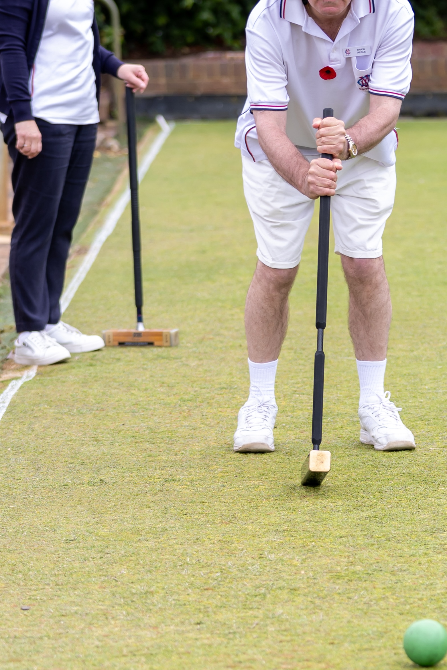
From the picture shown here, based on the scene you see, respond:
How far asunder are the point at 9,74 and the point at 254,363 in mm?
2135

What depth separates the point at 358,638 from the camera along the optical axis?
569 centimetres

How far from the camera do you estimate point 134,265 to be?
11.2 meters

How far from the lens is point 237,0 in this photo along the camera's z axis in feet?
103

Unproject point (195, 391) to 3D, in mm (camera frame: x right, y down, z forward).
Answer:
(-104, 213, 9806)

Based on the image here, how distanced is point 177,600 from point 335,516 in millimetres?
1164

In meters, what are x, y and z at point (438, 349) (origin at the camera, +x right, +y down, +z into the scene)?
(0.89, 0.06, 10.84)

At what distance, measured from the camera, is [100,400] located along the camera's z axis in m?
9.64

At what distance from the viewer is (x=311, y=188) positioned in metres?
7.65

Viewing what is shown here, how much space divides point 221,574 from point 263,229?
2098 mm

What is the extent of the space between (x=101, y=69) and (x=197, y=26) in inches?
794

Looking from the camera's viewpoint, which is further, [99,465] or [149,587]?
[99,465]

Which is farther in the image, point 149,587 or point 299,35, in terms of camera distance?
point 299,35

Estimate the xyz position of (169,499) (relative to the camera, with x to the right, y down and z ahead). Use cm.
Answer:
(-15, 48, 754)

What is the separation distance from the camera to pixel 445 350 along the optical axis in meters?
10.8

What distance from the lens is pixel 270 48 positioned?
7.80 m

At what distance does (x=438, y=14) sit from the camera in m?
31.7

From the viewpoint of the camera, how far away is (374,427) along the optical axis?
8394mm

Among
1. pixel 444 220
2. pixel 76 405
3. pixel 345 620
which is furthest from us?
pixel 444 220

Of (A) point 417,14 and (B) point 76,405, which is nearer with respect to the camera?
(B) point 76,405

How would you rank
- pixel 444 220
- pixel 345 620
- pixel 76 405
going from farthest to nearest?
pixel 444 220 → pixel 76 405 → pixel 345 620

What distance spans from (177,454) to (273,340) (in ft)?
1.70

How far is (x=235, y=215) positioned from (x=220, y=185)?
2.50 metres
